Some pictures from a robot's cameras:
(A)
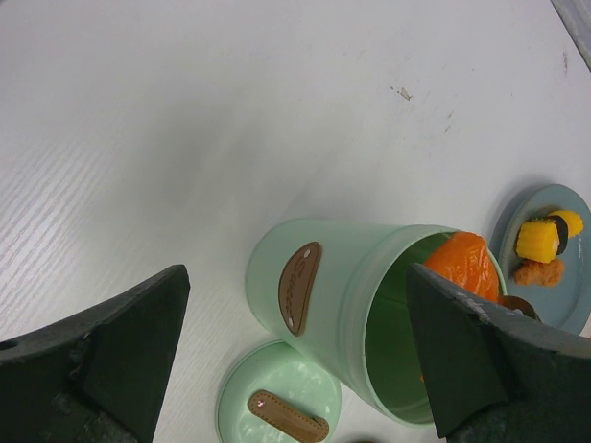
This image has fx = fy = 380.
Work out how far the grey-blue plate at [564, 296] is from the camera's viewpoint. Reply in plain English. It's about 49.3 centimetres away.
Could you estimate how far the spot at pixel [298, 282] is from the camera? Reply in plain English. Estimated at 22.2 centimetres.
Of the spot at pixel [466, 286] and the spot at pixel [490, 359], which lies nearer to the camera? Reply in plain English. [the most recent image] That would be the spot at pixel [490, 359].
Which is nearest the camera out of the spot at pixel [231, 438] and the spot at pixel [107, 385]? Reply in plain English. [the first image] The spot at pixel [107, 385] is closest.
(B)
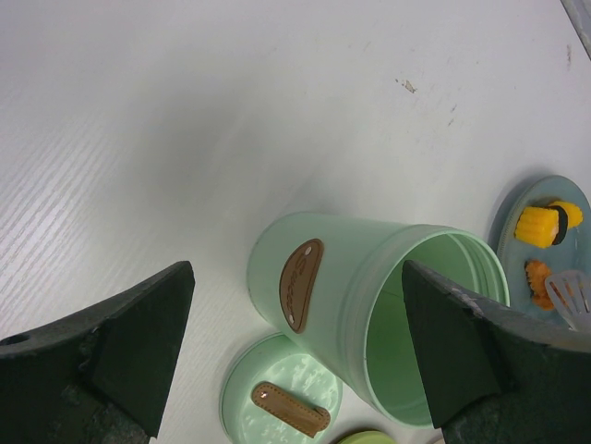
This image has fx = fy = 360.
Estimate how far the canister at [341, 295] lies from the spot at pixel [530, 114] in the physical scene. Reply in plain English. About 41.5 centimetres, straight-line.
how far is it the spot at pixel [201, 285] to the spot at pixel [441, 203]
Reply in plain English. About 26.2 centimetres, straight-line.
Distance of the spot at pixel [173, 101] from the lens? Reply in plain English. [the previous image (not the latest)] I'd estimate 27.0 centimetres.
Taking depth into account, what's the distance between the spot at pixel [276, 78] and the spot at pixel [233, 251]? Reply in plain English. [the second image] Around 14.4 centimetres.
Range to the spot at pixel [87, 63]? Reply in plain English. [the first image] The spot at pixel [87, 63] sits about 24.5 centimetres away.
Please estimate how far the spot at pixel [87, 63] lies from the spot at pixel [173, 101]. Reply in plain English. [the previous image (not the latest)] Estimated: 5.7 centimetres.
